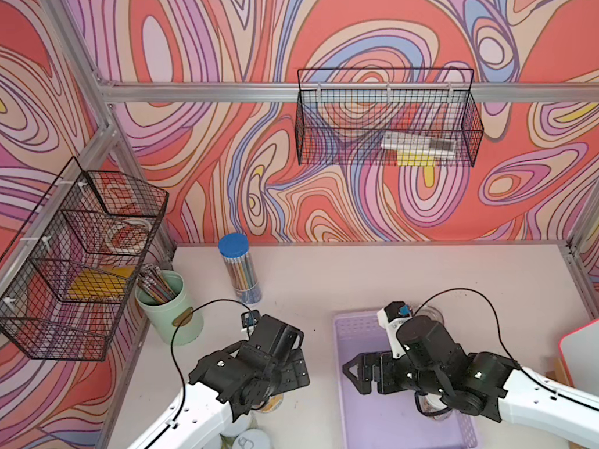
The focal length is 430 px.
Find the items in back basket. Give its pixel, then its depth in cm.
(412, 148), 92.2 cm
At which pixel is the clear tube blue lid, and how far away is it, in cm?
(234, 249), 92.9 cm
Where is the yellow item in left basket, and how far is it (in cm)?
(103, 283), 72.7 cm
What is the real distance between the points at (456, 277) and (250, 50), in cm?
73.7
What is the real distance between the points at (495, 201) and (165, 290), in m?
0.868
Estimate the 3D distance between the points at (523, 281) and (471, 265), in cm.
14.5
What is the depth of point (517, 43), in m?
0.862
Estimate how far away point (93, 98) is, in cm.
89.2
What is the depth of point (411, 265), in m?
1.250
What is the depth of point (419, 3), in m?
0.810
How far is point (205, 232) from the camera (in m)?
1.237
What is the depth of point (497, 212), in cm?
118.2
